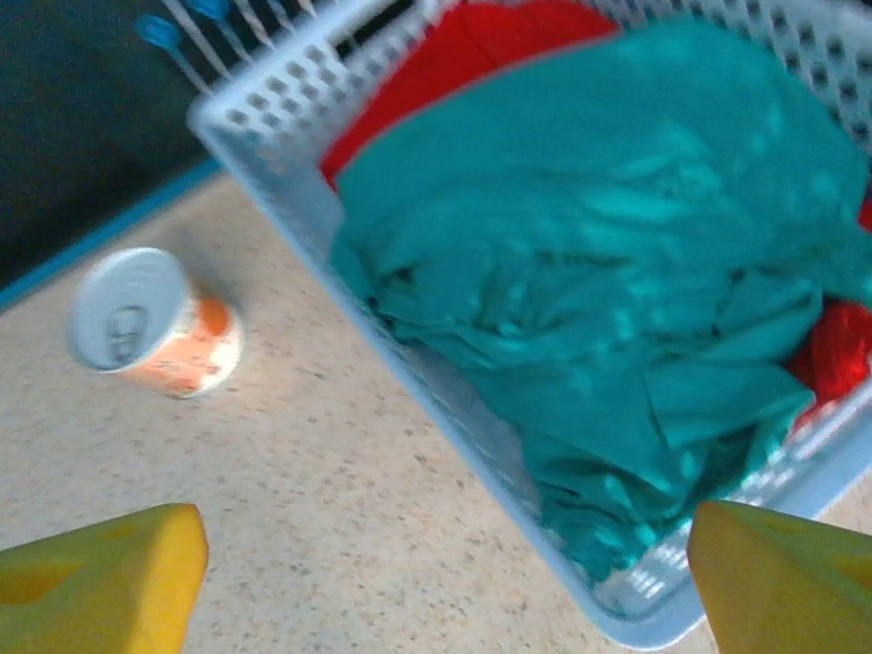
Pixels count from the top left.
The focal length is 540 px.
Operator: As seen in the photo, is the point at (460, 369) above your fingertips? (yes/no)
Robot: Yes
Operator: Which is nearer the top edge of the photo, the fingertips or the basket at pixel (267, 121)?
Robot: The basket at pixel (267, 121)
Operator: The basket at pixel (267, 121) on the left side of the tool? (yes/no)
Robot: Yes
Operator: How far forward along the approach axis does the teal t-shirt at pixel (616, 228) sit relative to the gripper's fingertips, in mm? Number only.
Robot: 184
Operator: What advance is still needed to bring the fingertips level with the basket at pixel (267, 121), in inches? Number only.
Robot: 11
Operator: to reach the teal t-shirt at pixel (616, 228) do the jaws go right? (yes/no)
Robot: Yes
